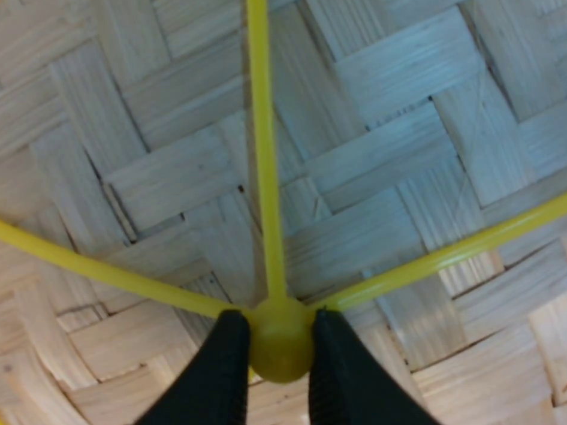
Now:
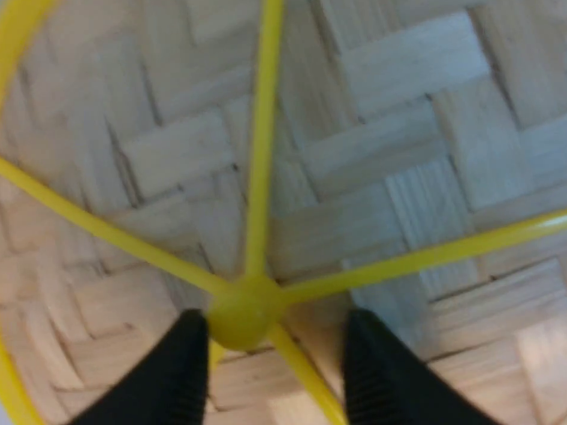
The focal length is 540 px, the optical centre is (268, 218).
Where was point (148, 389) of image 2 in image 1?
on the gripper
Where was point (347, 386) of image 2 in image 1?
on the gripper
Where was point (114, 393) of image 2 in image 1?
on the gripper
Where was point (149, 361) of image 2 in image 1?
on the gripper
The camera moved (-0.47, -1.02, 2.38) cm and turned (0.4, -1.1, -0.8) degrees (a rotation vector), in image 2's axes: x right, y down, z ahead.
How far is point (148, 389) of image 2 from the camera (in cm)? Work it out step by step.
Match in image 1: it moves with the camera, so can't triangulate
Depth by eye ≈ 8.3 cm
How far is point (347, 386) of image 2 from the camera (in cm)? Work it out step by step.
Match in image 1: it moves with the camera, so can't triangulate
Depth by eye ≈ 11.7 cm
